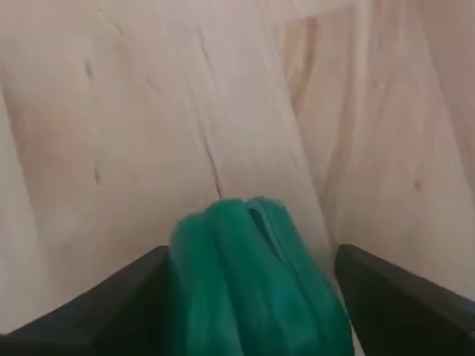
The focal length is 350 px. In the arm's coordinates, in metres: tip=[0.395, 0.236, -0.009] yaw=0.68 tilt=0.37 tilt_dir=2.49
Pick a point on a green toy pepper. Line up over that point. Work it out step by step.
Green toy pepper: pixel (252, 298)
Going straight down, the gripper lands at: (260, 256)
Offset right in the picture ≈ -0.002 m
Offset up in the picture ≈ -0.004 m
Picture right, in the arm's axes = (cos(yaw), sin(yaw)) = (cos(0.68), sin(0.68)) = (0.778, 0.629)
Picture up, in the arm's axes = (-sin(yaw), cos(yaw)) = (-0.629, 0.778)
Move = offset right * picture right + offset up * picture up = -0.002 * (0.778, 0.629) + (-0.004) * (-0.629, 0.778) = (0.001, -0.004) m
Goal = tip + move = (0.395, 0.236) + (0.001, -0.004) = (0.396, 0.232) m
Distance to move = sqrt(0.001^2 + (-0.004)^2) = 0.004 m
Lined up before moving (within 0.02 m)? 0.004 < 0.02, so yes
